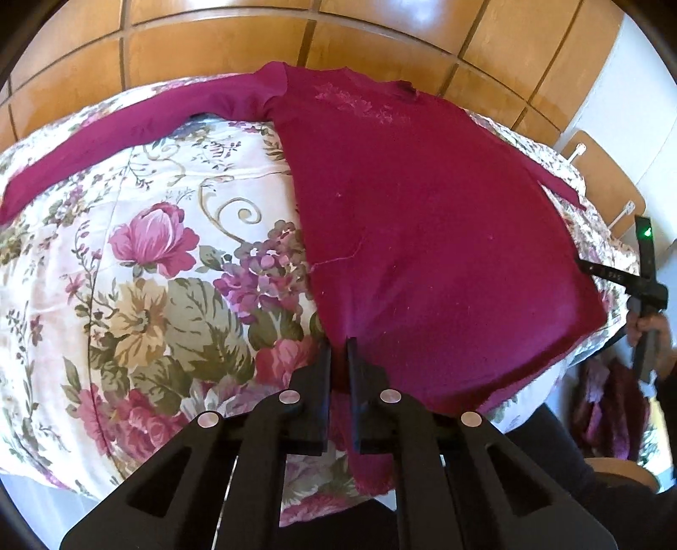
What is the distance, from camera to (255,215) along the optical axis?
0.537 feet

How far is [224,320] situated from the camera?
4.75 inches

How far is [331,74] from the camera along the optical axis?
0.34 metres

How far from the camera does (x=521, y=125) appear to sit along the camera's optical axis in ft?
2.23

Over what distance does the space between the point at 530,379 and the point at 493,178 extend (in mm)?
252

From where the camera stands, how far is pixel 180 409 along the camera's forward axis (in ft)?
0.30

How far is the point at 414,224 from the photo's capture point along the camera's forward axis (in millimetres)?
188

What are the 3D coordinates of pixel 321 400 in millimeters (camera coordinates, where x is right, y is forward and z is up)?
(-5, 78, -38)

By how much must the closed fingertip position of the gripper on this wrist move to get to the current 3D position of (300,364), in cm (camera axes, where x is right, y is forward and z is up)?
(-1.8, -1.0, -0.5)

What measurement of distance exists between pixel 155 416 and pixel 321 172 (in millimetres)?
197

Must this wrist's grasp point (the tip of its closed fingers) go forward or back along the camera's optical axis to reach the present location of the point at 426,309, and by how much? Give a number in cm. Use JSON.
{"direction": "forward", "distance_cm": 2.2}

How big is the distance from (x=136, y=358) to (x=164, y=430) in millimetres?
38

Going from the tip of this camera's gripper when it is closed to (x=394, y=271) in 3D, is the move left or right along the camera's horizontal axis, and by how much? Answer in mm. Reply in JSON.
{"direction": "right", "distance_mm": 34}

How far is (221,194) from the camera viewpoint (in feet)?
0.56

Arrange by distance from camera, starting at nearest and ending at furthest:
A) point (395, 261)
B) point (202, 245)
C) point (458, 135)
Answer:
1. point (202, 245)
2. point (395, 261)
3. point (458, 135)

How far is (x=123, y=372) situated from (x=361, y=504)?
14.0 cm

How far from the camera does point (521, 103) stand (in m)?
0.59

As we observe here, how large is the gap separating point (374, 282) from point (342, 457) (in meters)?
0.10

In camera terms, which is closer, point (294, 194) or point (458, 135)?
point (294, 194)

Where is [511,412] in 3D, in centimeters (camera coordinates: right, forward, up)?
(12.2, 13.8, -9.3)

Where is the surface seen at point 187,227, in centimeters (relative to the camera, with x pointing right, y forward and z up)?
(-9.8, 14.6, 3.5)

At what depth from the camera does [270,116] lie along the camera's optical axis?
23.7cm

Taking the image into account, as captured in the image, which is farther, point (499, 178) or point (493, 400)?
point (499, 178)

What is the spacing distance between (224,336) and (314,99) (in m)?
0.30

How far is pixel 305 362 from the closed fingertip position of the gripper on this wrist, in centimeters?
1.9

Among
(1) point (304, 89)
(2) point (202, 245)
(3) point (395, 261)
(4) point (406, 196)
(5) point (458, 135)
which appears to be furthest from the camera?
(5) point (458, 135)
